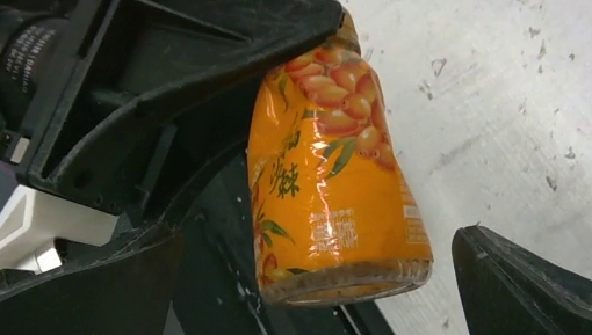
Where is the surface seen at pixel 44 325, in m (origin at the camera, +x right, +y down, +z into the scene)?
(-0.039, 0.025, 0.081)

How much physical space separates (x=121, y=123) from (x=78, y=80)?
2.2 cm

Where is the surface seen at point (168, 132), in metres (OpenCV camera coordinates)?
(-0.060, -0.017, 0.245)

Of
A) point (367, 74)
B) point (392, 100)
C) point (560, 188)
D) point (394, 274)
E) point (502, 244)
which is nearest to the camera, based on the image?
point (502, 244)

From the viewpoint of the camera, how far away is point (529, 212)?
1.133 ft

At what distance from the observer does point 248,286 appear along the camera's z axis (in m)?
0.430

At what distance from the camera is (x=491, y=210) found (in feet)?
1.170

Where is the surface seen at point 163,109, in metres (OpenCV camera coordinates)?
(-0.048, -0.021, 0.185)

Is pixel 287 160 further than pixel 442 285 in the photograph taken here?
No

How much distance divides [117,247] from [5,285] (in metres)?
0.117

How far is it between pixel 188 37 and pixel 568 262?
0.288 metres

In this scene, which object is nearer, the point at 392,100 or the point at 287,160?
the point at 287,160

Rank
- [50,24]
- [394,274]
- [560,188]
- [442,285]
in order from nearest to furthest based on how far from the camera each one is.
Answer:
[394,274] < [50,24] < [560,188] < [442,285]

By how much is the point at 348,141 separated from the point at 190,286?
33.0cm

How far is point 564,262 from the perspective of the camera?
1.087 ft

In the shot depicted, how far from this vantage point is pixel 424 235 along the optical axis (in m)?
0.166

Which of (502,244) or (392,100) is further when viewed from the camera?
(392,100)

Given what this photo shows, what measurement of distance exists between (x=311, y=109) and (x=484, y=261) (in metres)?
0.077

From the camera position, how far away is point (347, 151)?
0.162 meters

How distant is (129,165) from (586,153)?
0.295 meters

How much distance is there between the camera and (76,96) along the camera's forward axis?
178 millimetres

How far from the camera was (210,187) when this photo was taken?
18.01 inches

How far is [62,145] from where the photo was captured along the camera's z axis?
0.582ft
